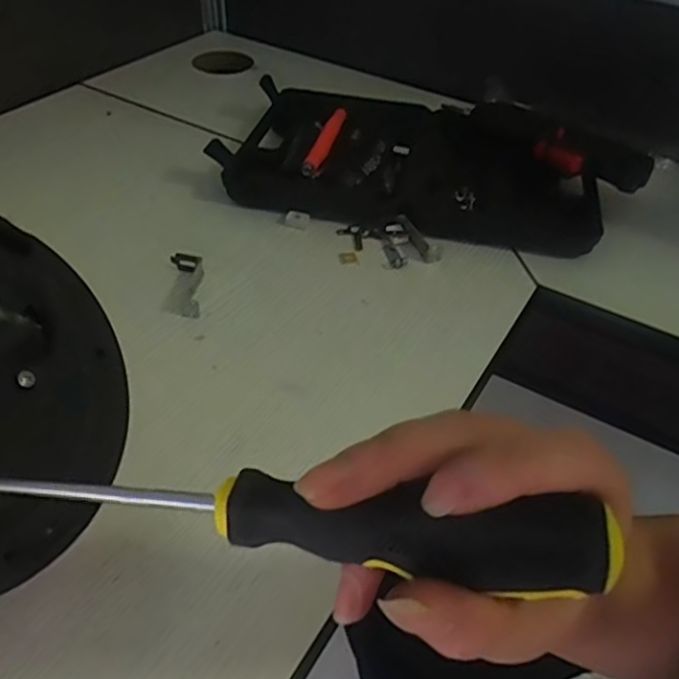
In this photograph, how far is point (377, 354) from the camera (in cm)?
44.8

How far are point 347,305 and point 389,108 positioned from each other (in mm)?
295

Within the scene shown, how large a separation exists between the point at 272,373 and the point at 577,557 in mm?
301

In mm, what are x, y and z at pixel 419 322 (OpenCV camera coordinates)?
(62, -13, 474)

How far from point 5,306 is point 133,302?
0.224 m

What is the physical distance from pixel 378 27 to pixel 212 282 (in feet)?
1.633

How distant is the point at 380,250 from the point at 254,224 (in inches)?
4.60

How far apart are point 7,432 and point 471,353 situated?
0.305 meters

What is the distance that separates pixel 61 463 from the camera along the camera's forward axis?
26.2 cm

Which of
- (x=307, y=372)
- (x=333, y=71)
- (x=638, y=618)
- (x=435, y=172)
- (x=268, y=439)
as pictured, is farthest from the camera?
(x=333, y=71)

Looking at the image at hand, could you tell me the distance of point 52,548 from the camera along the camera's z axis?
24.5 cm

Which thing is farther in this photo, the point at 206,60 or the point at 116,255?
the point at 206,60

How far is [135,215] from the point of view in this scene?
57.0 cm

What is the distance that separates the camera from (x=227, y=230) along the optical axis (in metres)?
0.537

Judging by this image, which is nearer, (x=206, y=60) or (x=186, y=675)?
(x=186, y=675)

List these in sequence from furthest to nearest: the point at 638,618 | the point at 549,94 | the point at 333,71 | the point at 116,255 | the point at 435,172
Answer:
the point at 333,71, the point at 549,94, the point at 435,172, the point at 116,255, the point at 638,618

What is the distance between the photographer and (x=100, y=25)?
2.882ft

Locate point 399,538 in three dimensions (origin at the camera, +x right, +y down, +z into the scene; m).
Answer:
(0.015, 0.051, 0.156)

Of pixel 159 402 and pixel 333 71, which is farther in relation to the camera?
pixel 333 71

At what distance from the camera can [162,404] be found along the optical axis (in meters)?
0.403

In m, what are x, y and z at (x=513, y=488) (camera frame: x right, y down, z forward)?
(0.042, 0.036, 0.146)

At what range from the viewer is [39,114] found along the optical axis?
0.715 metres

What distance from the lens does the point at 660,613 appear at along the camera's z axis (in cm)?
27.4
